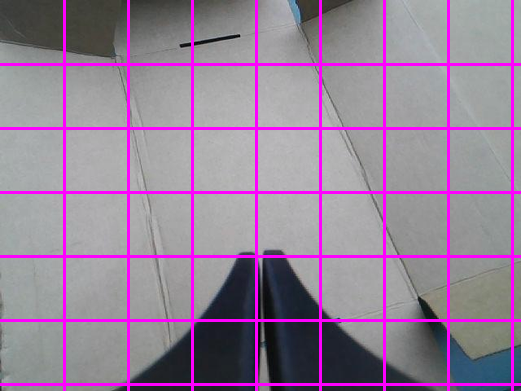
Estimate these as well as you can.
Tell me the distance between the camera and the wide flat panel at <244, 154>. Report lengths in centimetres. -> 33.5 centimetres
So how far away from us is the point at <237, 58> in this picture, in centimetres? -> 37.4 centimetres
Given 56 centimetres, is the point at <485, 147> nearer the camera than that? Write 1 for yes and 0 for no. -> 1
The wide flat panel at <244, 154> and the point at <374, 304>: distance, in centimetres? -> 15.2 centimetres
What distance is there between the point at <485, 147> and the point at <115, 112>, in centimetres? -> 31.5 centimetres
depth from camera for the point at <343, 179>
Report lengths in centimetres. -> 32.9 centimetres
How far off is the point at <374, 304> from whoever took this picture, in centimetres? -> 29.1 centimetres
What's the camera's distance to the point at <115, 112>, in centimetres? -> 34.7 centimetres
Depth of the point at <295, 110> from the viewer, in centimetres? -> 35.4 centimetres
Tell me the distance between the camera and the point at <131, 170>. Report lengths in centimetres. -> 32.6 centimetres
